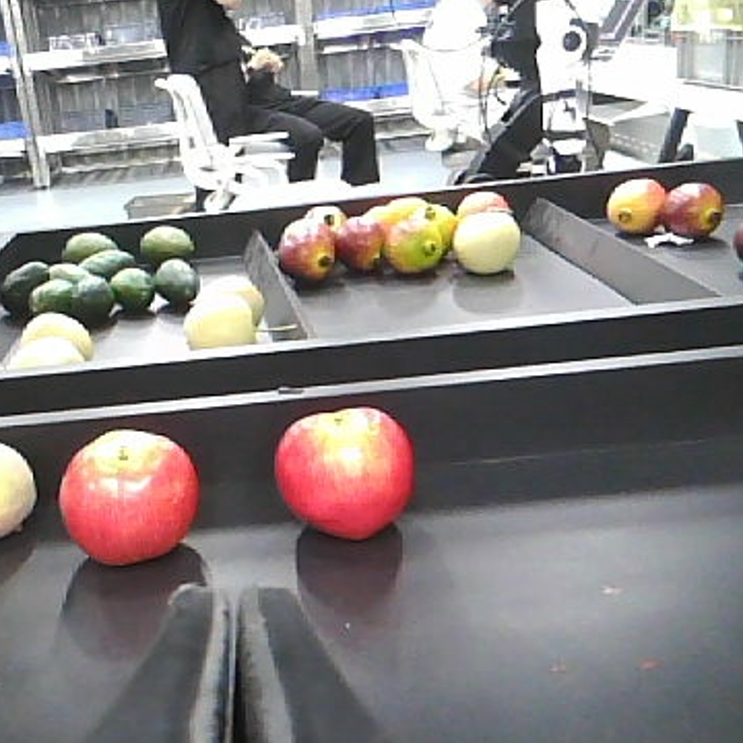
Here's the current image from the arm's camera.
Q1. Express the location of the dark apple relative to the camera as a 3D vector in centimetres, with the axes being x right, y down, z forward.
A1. (8.0, 3.4, 68.9)

